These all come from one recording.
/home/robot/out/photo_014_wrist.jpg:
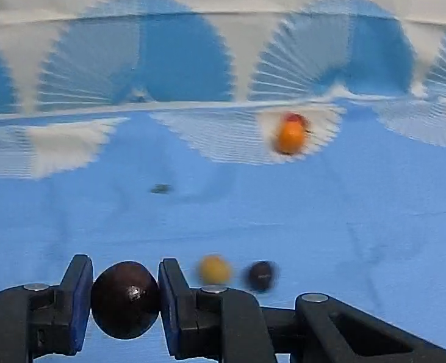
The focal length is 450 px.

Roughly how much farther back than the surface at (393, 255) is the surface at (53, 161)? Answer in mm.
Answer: 107 millimetres
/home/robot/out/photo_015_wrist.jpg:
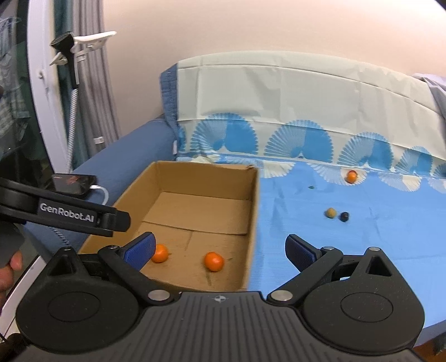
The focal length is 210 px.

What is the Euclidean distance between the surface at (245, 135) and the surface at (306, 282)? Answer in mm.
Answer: 743 millimetres
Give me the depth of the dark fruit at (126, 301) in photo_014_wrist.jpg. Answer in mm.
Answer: 118 millimetres
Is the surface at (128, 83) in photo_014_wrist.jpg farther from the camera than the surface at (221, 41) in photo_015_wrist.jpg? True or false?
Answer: false
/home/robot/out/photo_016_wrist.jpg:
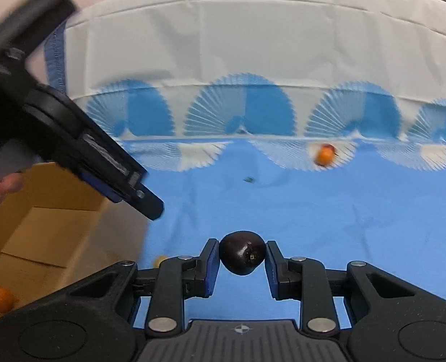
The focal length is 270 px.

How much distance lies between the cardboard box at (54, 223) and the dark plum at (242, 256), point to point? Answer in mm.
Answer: 436 millimetres
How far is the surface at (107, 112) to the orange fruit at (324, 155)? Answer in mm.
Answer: 543 millimetres
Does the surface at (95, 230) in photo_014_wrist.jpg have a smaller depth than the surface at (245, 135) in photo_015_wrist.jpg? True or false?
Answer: true
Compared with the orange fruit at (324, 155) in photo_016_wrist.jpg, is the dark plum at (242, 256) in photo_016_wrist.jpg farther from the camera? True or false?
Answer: false
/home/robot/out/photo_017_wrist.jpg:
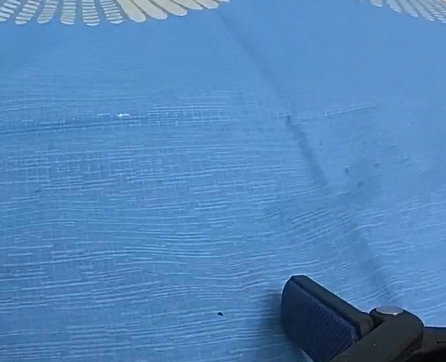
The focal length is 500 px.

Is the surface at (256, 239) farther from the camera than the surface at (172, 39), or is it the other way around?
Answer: the surface at (172, 39)
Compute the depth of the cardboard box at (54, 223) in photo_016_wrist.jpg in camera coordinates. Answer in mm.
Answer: 424 millimetres
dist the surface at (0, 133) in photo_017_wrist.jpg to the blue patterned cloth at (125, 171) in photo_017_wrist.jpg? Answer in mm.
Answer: 58 millimetres
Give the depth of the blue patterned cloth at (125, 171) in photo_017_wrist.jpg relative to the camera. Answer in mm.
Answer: 191 millimetres
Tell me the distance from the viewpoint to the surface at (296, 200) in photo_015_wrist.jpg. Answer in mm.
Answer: 587 millimetres
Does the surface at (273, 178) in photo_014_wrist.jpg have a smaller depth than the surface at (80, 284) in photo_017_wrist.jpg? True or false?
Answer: false
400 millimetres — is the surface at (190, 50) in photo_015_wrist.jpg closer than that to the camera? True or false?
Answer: false
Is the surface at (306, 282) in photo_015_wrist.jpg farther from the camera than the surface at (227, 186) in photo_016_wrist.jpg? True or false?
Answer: false
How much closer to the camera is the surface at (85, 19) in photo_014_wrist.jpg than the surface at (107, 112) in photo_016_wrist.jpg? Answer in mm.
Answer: 94 millimetres
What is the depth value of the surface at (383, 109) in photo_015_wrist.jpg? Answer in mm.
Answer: 604 millimetres
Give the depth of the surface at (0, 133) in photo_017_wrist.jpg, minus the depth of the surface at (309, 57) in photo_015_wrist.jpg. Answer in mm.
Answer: -422 millimetres
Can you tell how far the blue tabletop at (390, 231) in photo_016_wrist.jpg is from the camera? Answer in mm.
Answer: 378 millimetres
